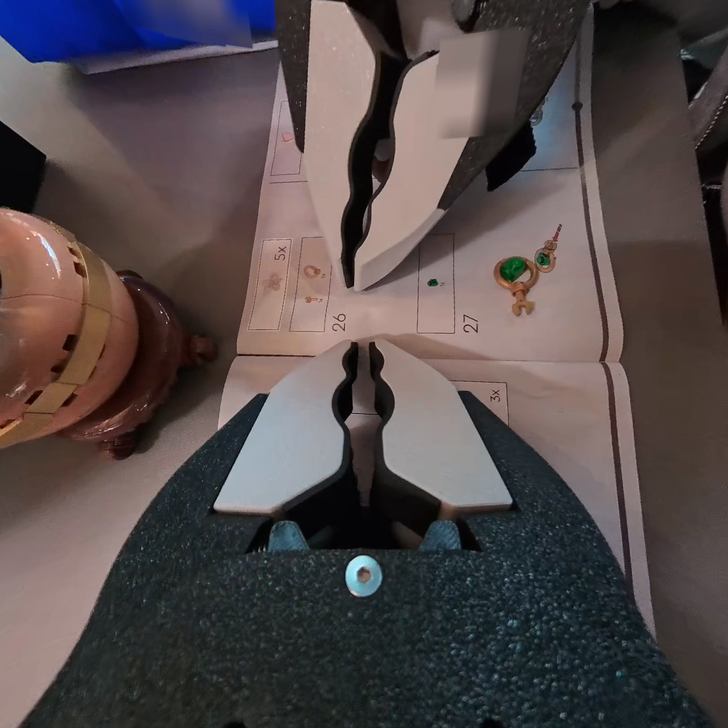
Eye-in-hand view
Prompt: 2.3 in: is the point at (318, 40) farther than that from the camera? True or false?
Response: true

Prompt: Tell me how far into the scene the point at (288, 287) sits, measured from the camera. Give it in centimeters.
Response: Estimated at 16.1 cm.

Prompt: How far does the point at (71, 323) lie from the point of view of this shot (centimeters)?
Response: That's 9.4 cm.

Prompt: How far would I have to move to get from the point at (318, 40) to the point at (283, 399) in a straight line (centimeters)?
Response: 11.5 cm

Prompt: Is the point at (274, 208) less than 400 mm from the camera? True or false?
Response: true

